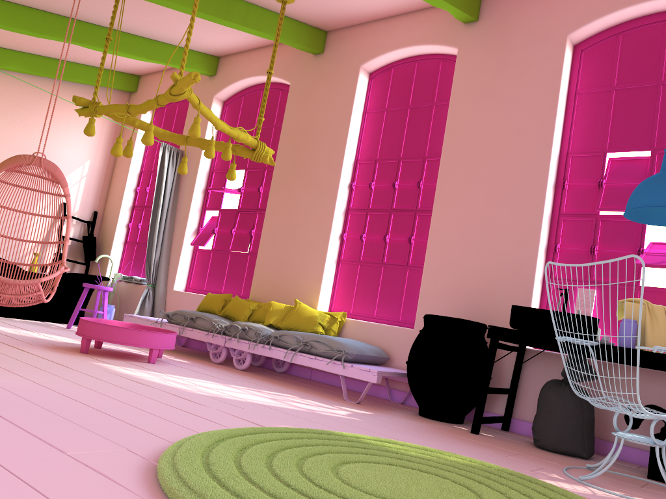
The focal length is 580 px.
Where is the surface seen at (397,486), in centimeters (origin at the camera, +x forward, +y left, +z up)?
(218, -24, -87)

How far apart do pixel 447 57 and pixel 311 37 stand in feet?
5.62

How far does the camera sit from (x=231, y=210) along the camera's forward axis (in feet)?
25.8

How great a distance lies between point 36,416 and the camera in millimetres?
2516

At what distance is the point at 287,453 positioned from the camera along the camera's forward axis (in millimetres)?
2411

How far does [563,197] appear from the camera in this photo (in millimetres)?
5120

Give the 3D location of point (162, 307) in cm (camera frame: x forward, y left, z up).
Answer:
(794, 234, -70)

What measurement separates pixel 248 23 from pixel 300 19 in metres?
0.78

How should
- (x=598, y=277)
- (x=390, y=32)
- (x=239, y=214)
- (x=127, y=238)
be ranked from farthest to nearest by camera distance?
(x=127, y=238) > (x=239, y=214) > (x=390, y=32) > (x=598, y=277)

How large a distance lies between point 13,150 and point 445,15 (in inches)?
248

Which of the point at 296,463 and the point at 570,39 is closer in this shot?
the point at 296,463

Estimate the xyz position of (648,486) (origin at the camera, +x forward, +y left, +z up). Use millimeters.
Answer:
(3397, -1856, -1357)

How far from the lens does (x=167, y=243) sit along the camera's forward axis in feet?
26.7

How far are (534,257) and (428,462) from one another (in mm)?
2754

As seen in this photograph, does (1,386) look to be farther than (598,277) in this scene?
No

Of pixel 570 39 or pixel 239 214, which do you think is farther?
pixel 239 214

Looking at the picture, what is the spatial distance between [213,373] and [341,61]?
12.9 ft

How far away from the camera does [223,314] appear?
21.3 feet

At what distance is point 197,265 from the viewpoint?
26.5ft

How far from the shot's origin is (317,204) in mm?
6623

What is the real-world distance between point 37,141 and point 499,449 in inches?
309

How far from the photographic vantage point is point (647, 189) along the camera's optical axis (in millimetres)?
3743

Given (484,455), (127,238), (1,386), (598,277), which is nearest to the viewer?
(1,386)
